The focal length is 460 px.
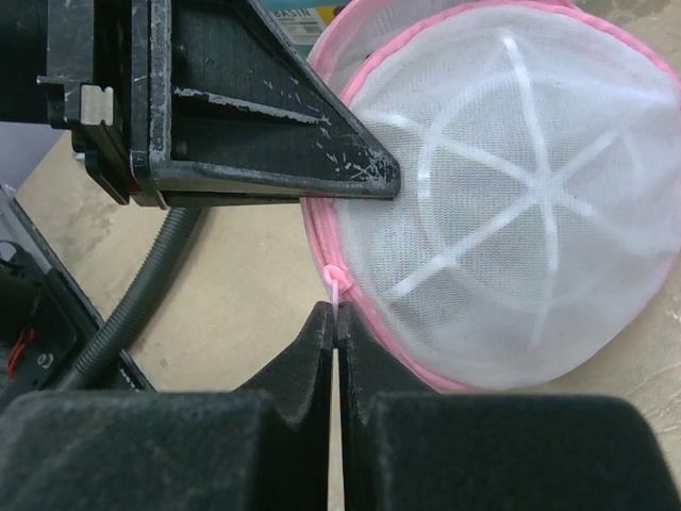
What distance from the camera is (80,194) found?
21.07 inches

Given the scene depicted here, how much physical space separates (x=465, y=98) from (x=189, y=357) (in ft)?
0.907

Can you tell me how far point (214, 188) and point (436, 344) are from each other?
93 mm

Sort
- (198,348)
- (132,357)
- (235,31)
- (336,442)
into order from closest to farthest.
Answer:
1. (336,442)
2. (235,31)
3. (198,348)
4. (132,357)

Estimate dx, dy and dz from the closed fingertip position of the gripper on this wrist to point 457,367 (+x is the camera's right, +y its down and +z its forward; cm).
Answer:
(4.4, 2.4, 2.0)

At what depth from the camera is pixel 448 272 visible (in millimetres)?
161

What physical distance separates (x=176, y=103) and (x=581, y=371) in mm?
216

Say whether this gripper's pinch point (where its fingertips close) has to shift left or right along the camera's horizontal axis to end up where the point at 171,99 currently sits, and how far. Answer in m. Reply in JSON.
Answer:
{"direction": "left", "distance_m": 0.046}

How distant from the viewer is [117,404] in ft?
0.111

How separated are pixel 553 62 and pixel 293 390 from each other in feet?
0.521

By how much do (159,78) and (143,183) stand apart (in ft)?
0.095

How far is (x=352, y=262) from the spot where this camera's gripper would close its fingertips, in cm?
2.0

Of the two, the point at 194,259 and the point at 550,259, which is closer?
the point at 550,259

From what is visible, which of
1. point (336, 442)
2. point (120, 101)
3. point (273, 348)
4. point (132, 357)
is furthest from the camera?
point (132, 357)

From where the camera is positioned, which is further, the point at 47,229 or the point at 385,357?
the point at 47,229

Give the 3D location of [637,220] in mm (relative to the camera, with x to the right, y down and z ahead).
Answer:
(112, -13, 172)

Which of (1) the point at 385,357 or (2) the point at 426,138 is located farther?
(2) the point at 426,138

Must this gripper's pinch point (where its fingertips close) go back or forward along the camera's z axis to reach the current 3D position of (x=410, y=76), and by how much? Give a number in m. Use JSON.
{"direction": "forward", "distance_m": 0.019}

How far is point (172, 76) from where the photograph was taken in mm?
136

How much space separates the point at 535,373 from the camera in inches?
7.02

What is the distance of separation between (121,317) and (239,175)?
0.284 m

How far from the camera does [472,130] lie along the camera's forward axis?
0.163 meters

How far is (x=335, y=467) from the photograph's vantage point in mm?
83

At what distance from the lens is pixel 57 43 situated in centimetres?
10.7

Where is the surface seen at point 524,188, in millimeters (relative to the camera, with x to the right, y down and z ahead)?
(64, -23, 162)

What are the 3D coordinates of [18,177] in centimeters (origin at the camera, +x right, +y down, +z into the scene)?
(-46.1, -11.2, 65.7)

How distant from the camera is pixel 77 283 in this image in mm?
461
